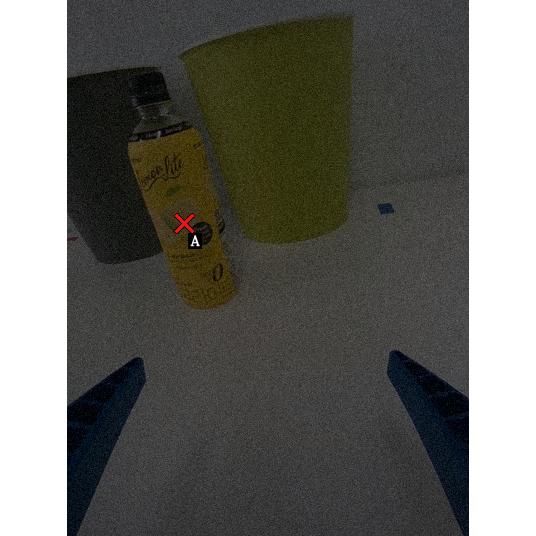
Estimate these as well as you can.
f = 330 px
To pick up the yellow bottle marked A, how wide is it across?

0.061 meters.

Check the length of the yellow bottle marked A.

0.207 meters.

